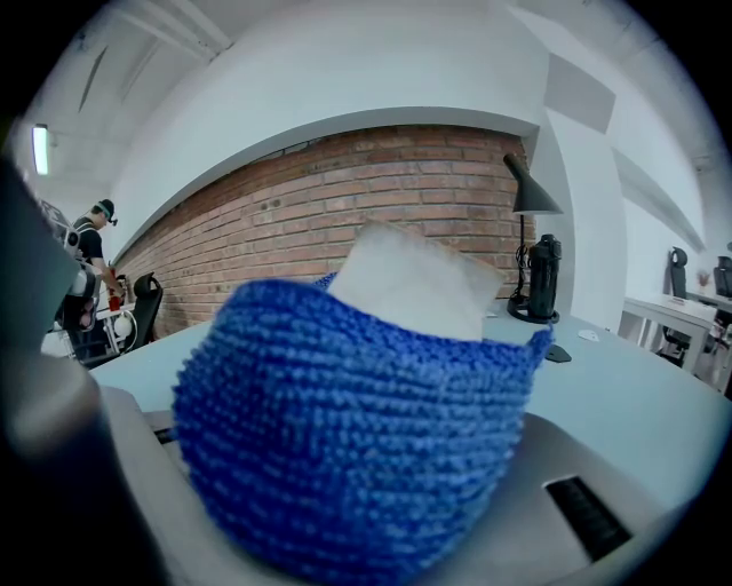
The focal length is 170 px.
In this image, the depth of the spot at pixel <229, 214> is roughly 27.9 in.
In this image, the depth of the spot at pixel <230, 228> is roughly 28.3 in.
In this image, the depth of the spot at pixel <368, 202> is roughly 23.2 in.
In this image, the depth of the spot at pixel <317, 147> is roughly 22.7 in.
